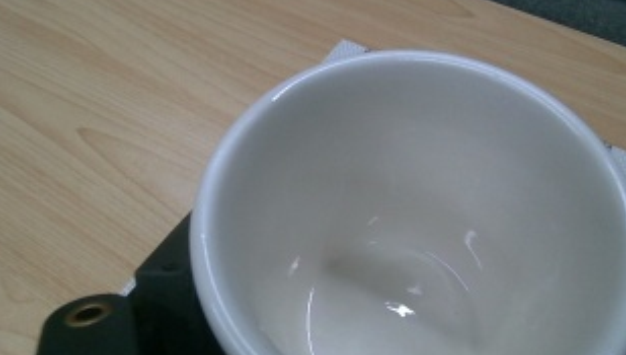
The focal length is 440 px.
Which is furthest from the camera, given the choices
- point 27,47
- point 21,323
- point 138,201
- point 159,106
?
point 27,47

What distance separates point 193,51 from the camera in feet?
0.755

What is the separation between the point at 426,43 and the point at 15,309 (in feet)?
0.686

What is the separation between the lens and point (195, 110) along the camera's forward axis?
0.208m

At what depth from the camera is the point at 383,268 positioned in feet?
0.305

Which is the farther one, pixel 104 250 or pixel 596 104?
pixel 596 104

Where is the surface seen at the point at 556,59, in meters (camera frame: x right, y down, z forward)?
(0.125, -0.061, 0.215)

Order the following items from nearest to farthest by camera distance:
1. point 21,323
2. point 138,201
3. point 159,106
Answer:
point 21,323
point 138,201
point 159,106

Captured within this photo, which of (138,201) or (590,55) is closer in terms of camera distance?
(138,201)

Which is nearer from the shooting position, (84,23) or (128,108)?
(128,108)

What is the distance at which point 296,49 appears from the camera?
0.747ft

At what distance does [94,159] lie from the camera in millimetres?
195

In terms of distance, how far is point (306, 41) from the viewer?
0.756 feet

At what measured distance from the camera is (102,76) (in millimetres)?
223

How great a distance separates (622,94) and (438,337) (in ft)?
0.606

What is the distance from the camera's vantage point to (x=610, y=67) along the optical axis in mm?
210

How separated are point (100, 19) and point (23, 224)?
12.3cm

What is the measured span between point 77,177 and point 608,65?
25.5 centimetres

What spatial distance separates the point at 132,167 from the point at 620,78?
234mm

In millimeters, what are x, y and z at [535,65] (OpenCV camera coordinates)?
(113, -57, 213)

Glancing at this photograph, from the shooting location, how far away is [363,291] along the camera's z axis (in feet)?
0.304

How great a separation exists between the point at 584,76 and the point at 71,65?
25.4cm

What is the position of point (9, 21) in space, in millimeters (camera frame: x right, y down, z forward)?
(-159, -82, 249)
